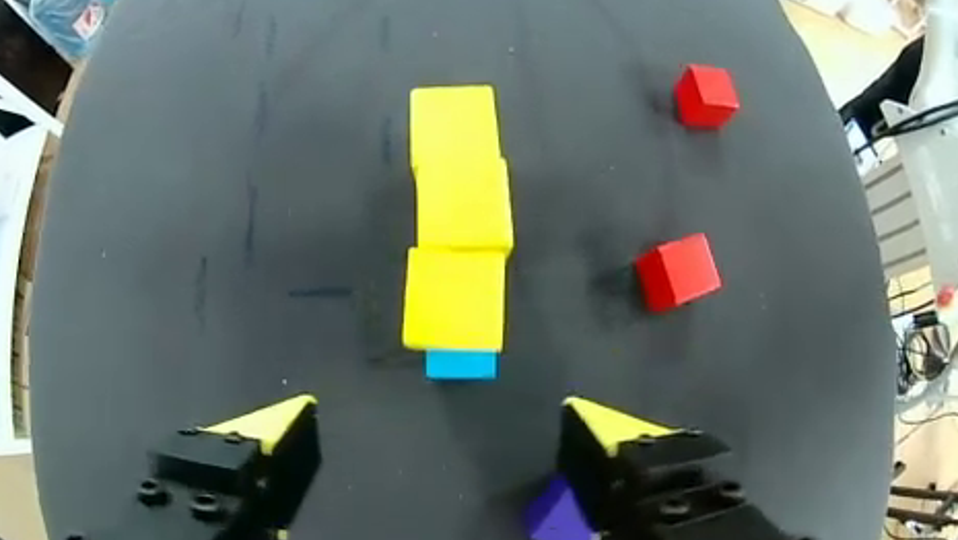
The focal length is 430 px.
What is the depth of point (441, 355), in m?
0.182
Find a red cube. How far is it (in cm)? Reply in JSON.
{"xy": [676, 273], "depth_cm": 18.9}
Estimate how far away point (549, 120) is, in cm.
24.7
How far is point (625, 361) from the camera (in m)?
0.207
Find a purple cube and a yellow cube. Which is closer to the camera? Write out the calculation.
Purple cube: at (557, 526), depth ~ 15.9 cm
Yellow cube: at (452, 285), depth ~ 13.2 cm
Compare the depths: 13.2 < 15.9
Closer: yellow cube
